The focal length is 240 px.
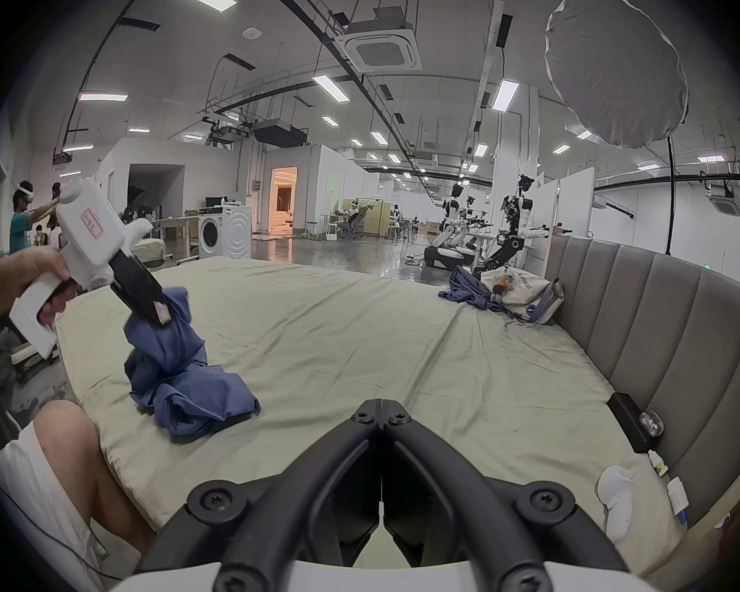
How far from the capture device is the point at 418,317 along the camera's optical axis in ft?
2.335

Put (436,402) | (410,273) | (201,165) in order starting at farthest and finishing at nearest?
(201,165)
(410,273)
(436,402)

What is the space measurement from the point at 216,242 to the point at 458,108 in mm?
7129

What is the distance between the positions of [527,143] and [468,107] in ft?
6.987

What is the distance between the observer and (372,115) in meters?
6.093

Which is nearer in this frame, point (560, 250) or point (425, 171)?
point (560, 250)

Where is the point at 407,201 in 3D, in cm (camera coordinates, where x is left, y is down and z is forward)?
(-115.2, -300.3, 718.9)

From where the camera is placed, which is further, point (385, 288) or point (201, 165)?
point (201, 165)

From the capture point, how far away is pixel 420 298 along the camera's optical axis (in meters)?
0.891

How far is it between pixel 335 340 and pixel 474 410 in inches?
13.22

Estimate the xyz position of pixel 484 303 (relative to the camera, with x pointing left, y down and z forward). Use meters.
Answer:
(-0.436, 0.028, 0.842)

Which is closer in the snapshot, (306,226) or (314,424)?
(314,424)

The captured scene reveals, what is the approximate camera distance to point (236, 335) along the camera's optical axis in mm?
506

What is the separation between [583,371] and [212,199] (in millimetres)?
8142

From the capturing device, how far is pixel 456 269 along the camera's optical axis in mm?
1065

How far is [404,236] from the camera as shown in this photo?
720.7 centimetres

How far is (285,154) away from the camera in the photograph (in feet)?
22.089

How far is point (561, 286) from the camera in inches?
27.97

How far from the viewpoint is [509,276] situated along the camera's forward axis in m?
0.876

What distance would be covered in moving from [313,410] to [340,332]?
0.263 metres

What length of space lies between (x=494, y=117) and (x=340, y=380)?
298.07 inches

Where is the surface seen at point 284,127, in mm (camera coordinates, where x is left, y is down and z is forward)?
(2536, -4900, 5588)

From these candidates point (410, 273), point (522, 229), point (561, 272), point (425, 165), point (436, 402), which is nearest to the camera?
point (436, 402)
